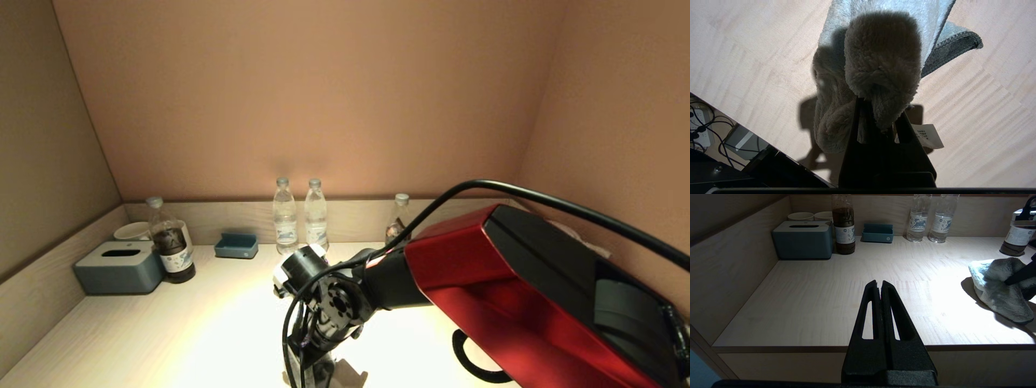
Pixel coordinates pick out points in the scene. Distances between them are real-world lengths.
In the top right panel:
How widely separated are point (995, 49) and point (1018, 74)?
38 mm

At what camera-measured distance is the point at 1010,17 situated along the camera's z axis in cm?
16.7

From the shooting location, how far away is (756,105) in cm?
18.7

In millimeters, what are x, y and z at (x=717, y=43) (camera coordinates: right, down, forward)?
(-148, -55, 173)

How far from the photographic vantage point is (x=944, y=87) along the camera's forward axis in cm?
18.2

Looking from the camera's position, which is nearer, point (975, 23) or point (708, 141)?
point (975, 23)

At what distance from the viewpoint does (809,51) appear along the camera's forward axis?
0.175 meters

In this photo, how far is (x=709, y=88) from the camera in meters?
0.183

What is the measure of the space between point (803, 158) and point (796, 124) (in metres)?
0.042

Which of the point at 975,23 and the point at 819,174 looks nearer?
the point at 975,23

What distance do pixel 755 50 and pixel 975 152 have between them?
0.869 feet

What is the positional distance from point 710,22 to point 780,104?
0.104m

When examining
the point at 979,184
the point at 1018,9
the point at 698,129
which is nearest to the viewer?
the point at 1018,9

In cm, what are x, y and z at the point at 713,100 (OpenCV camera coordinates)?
(-16.2, 0.4, 18.5)

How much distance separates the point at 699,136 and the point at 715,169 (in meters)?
0.995

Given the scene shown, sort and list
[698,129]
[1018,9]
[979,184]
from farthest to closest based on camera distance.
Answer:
[698,129], [979,184], [1018,9]

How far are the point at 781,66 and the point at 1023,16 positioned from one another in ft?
0.800

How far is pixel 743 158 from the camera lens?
2.585ft

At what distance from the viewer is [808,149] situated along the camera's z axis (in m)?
0.198

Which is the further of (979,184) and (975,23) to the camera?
(979,184)

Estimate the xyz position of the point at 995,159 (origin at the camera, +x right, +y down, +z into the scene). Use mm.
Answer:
(154, 73, 201)

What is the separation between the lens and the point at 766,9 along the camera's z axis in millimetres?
166

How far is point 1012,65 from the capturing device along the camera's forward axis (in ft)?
0.580
